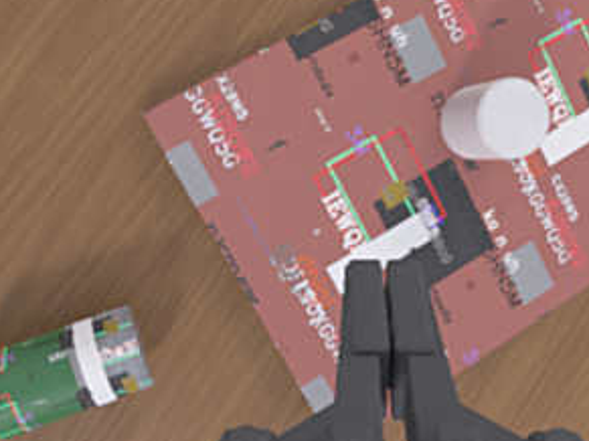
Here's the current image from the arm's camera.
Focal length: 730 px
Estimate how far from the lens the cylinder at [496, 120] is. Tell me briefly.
The camera is 28.2cm from the cylinder at [496, 120].
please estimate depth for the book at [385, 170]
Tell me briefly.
Estimated at 31.4cm.
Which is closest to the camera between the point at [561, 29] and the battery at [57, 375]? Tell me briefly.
Going with the battery at [57, 375].
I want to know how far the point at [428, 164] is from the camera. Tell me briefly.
Around 31.8cm.
